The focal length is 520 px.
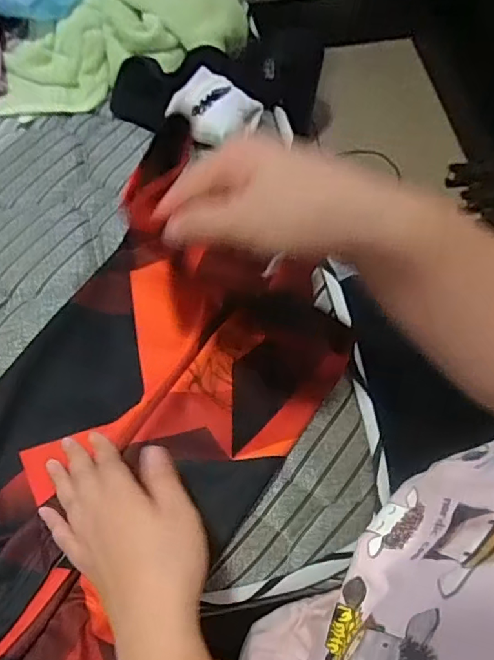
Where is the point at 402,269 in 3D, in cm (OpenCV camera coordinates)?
(9.5, -2.9, 36.4)

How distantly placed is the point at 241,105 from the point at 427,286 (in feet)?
1.212

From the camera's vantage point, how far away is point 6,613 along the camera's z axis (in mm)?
332

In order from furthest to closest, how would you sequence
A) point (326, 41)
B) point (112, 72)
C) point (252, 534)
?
point (326, 41) > point (112, 72) > point (252, 534)

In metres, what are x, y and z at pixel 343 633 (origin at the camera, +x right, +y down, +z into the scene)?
(0.061, 0.185, 0.287)

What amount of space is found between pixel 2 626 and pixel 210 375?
0.271 metres

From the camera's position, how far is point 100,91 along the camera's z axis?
0.690m

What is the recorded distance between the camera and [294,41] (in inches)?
63.52

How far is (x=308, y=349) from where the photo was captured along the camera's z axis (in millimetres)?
489

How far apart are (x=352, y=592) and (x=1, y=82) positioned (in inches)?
26.55

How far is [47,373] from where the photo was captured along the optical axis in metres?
0.454

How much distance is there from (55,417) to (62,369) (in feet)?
0.151

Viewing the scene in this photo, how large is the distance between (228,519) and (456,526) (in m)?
0.182

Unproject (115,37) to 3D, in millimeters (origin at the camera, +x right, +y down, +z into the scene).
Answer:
(-158, -312, 691)

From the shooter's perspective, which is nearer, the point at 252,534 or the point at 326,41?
the point at 252,534

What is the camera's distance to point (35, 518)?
14.77 inches

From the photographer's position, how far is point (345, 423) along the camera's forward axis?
1.524 feet

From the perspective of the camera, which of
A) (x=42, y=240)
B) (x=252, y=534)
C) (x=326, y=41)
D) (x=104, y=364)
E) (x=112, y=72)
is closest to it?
(x=252, y=534)

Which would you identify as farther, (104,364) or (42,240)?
(42,240)

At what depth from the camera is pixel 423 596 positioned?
23.5cm

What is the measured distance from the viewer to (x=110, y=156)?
639 mm

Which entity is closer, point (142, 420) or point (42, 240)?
point (142, 420)

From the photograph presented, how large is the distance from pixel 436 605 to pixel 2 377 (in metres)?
0.391
